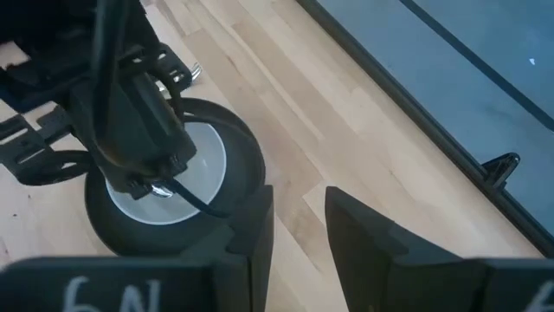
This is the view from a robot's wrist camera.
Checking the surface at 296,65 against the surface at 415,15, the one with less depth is the surface at 296,65.
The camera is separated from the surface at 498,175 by four hundred thirty-two millimetres.
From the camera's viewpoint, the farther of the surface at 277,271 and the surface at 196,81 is the surface at 196,81.
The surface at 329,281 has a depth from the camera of three hundred ninety-one millimetres.
